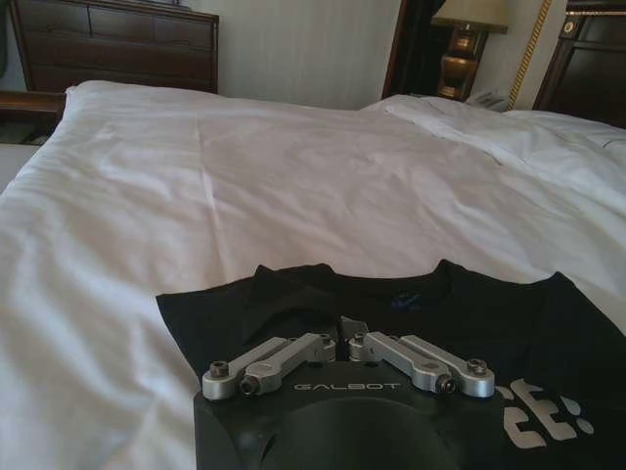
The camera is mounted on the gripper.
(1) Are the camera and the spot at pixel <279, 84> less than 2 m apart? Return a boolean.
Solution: False
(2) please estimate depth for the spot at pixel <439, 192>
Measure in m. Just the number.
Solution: 0.733
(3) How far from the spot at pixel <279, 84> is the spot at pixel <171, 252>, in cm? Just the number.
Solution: 316.4
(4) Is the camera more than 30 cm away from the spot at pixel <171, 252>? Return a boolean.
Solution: True
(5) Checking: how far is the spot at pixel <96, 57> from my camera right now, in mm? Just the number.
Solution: 2374
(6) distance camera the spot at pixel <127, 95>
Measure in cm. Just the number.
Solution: 110.5
